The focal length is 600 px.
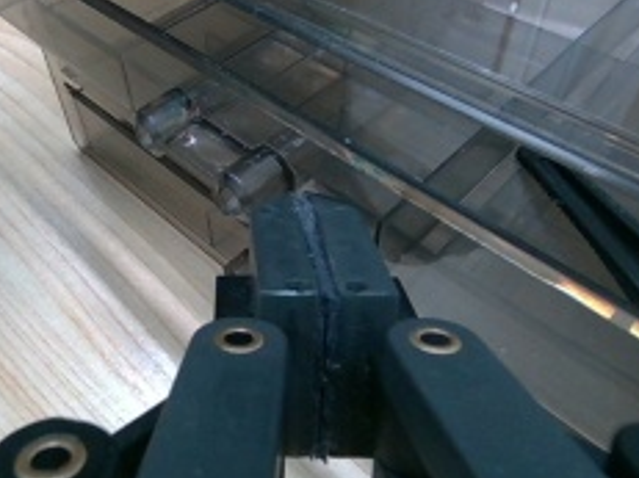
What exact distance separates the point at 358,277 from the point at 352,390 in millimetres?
15

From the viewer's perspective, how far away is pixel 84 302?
0.191 m

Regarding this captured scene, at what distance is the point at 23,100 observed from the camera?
0.833 feet

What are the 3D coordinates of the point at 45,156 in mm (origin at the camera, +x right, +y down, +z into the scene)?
(-112, -34, 232)

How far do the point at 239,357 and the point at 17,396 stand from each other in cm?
13.5

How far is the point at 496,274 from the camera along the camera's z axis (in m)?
0.082

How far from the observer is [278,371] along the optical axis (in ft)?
0.218

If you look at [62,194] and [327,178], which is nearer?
[327,178]

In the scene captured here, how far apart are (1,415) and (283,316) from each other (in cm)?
13.1

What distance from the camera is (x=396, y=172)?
8.7 centimetres

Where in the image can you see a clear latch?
[208, 150]

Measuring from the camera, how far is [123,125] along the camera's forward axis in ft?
0.639

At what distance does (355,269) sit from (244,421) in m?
0.030

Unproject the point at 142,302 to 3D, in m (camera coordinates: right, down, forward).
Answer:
(-0.058, 0.021, 0.192)

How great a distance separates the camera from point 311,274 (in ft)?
0.270

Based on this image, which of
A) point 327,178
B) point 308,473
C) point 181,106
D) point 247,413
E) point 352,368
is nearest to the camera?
point 247,413

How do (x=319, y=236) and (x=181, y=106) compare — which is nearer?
(x=319, y=236)

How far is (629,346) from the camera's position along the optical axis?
0.242 feet
